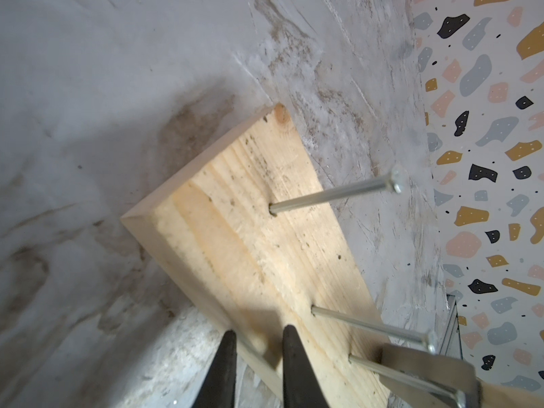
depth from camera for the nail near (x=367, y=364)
I'd estimate 14 cm.
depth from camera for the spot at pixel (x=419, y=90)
I'd estimate 45 cm.
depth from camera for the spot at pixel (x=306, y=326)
I'd estimate 11 cm.
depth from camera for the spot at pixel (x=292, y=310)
I'd estimate 10 cm.
